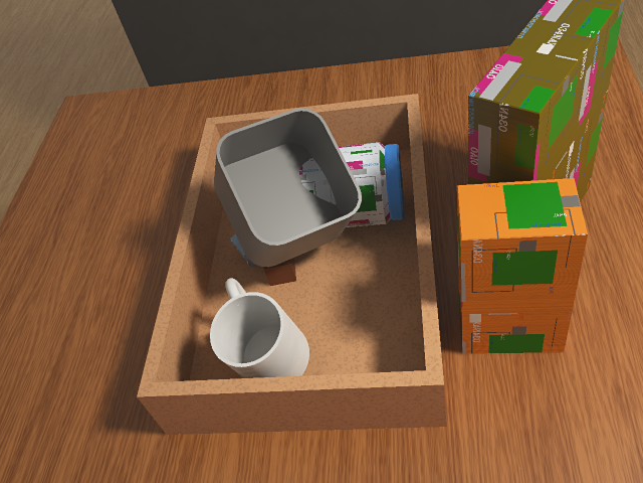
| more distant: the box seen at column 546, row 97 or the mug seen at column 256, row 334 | mug |
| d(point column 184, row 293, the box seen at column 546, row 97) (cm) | 38 |
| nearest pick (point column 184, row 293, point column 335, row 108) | point column 184, row 293 |
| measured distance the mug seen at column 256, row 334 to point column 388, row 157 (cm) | 23 |
